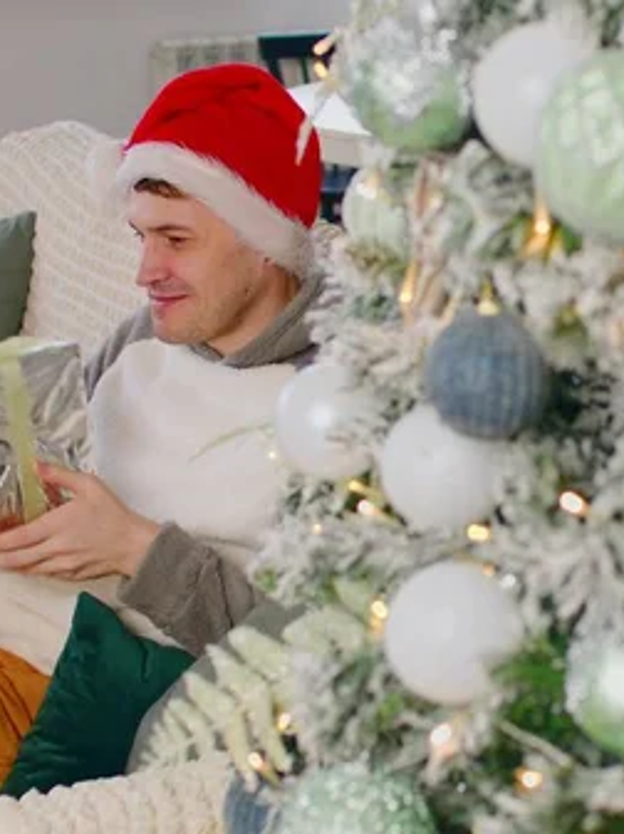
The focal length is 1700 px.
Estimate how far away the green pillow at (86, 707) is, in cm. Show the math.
Endpoints: (91, 594), (11, 796)
Real size ~ 20.5 cm
Apparent size = sqrt((91 - 11)**2 + (796 - 594)**2) = 217 px
Depth = focal length * real size / apparent size = 1700 * 20.5 / 217 = 160.6 cm
